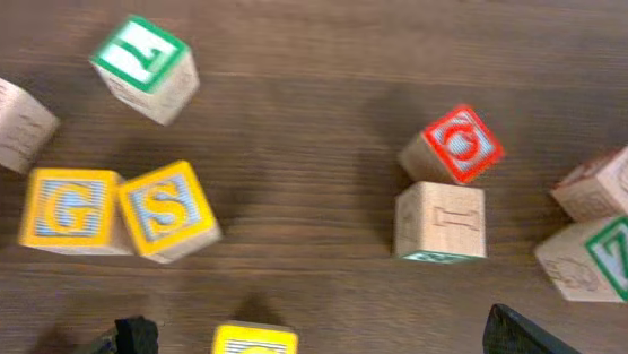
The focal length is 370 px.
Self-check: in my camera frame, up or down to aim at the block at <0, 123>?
up
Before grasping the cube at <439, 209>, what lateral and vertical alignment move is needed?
right by 5.7 centimetres and up by 0.1 centimetres
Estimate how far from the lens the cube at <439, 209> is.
15.8 centimetres
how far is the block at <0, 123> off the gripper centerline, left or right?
left by 12.4 centimetres
